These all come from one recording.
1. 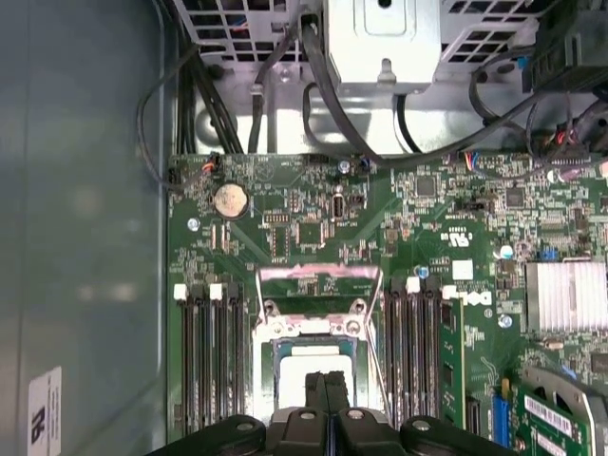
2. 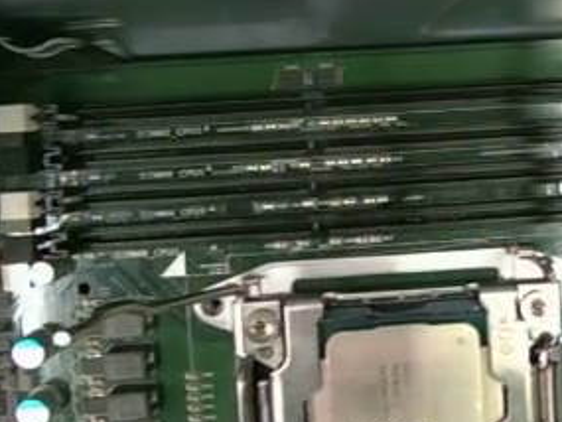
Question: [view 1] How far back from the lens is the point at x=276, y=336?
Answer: The point at x=276, y=336 appears at a camera distance of 22.6 centimetres.

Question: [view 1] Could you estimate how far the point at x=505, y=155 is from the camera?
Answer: The camera depth at the point at x=505, y=155 is 24.1 centimetres.

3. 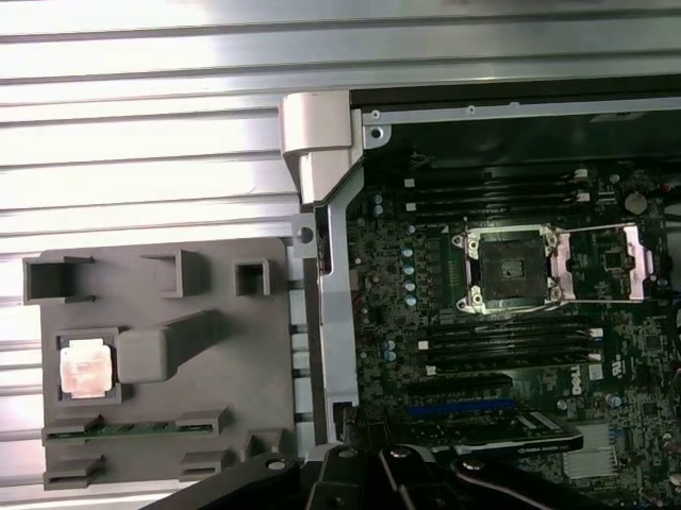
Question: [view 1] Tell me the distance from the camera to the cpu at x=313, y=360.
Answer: The cpu at x=313, y=360 sits 22.3 centimetres from the camera.

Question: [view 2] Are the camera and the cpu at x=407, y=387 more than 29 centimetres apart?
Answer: No.

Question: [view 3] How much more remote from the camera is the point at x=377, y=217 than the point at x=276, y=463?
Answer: The depth of the point at x=377, y=217 exceeds that of the point at x=276, y=463 by 25.7 centimetres.

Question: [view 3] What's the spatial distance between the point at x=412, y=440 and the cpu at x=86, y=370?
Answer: Straight-line distance, the point at x=412, y=440 to the cpu at x=86, y=370: 27.2 centimetres.

